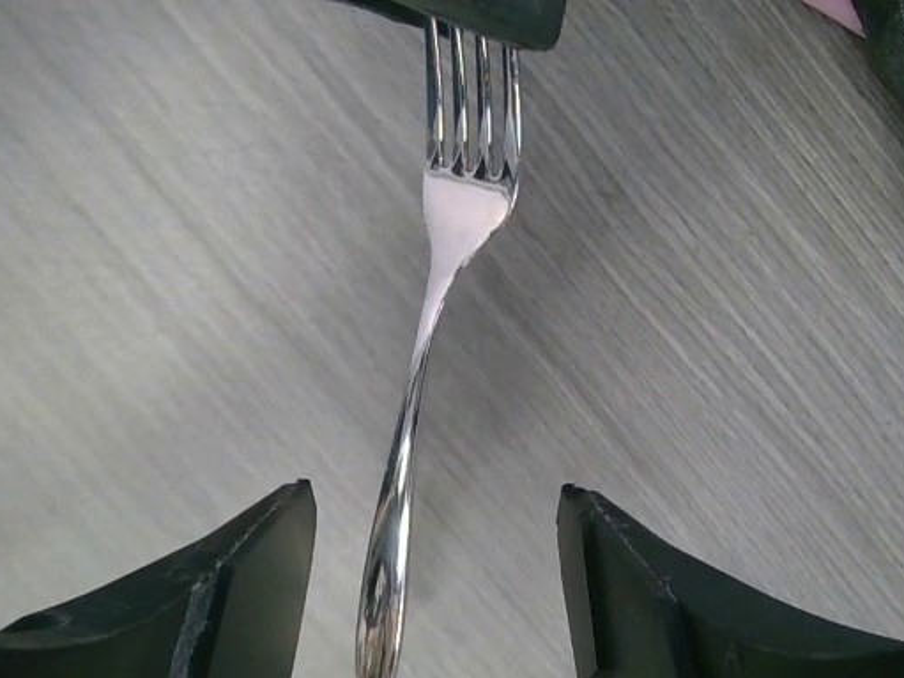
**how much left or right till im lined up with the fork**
Right: 0.3 inches

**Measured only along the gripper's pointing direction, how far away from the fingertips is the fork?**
Roughly 2.5 inches

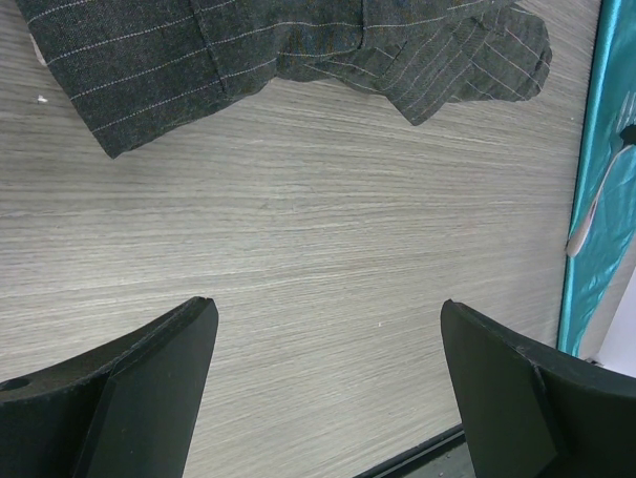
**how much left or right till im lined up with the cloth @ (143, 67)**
Left: 2.5 inches

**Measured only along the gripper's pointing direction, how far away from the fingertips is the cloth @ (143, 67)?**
Roughly 2.2 inches

